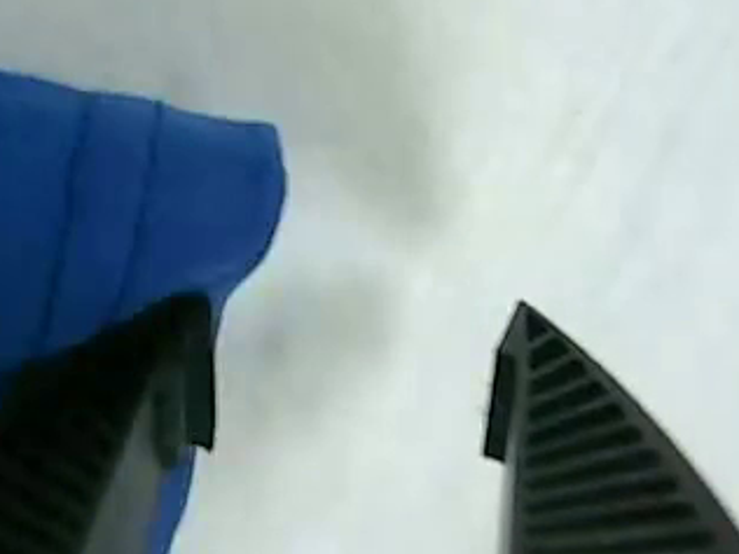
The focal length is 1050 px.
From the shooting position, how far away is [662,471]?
10.1 cm

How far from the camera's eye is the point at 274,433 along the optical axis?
14.9 centimetres

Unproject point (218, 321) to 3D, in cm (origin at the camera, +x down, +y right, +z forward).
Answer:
(0.6, -2.0, 13.8)

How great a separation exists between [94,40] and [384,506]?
7.8 centimetres

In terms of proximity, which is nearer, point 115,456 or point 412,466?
point 115,456

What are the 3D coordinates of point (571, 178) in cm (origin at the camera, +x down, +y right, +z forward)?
(-1.3, 2.6, 13.9)

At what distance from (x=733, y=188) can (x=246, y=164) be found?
0.06m

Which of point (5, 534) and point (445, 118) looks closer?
point (5, 534)

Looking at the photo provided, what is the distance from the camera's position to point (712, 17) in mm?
133

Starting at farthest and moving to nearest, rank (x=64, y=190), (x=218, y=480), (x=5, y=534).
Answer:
(x=218, y=480) → (x=64, y=190) → (x=5, y=534)

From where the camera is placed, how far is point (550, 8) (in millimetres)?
130

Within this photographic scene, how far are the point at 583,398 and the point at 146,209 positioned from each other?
5.5cm

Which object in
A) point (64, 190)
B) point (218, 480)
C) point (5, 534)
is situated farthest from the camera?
point (218, 480)

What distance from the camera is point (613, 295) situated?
0.15 m

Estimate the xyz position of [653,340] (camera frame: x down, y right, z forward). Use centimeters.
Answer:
(0.8, 3.8, 15.0)

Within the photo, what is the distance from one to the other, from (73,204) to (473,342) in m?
0.06

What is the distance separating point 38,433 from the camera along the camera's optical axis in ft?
0.34

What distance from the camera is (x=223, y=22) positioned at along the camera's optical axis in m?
0.13

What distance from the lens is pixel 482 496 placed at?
0.514 feet

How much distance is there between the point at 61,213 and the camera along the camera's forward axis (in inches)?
4.94

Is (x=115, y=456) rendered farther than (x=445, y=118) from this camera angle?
No

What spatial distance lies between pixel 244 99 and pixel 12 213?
32 mm
